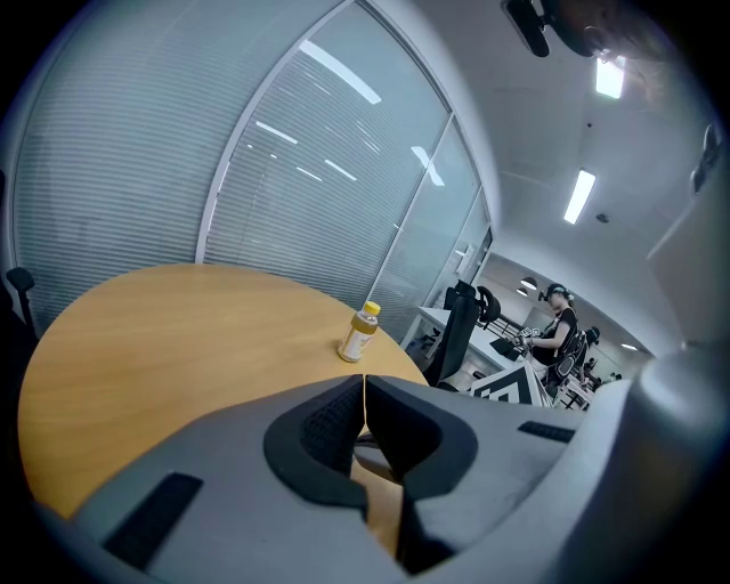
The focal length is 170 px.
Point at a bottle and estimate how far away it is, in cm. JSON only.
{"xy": [350, 349], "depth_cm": 43.4}
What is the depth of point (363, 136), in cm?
71.0
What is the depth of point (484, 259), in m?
3.325
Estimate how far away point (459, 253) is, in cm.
215.1
